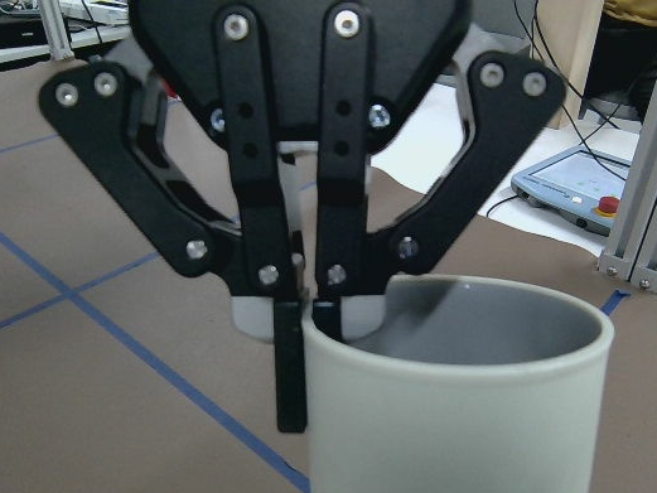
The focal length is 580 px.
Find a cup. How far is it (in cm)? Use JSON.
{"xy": [452, 419], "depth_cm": 13.5}
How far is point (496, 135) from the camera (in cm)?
14.6
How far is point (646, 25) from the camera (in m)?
1.390
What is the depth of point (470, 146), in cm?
14.7
